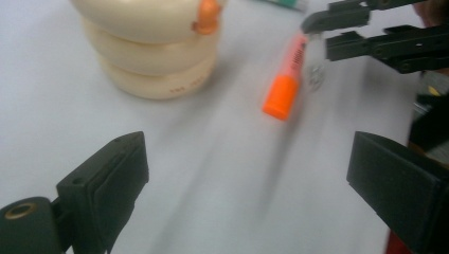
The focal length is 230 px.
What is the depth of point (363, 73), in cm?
26.2
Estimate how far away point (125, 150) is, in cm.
7.5
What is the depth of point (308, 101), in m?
0.232
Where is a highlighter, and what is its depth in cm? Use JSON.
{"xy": [284, 89], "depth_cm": 21.5}
